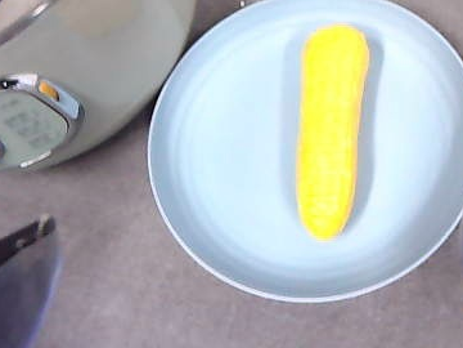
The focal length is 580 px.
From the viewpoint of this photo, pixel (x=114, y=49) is 328 mm away.
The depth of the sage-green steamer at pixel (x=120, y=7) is 315 mm.
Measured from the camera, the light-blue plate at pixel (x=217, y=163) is 373 mm away.
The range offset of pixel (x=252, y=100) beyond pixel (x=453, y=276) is 64 mm.
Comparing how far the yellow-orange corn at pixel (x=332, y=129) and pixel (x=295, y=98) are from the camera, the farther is pixel (x=295, y=98).
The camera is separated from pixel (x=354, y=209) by 341 mm.
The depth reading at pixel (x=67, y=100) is 325 mm.
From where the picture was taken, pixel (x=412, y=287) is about 321 mm away.
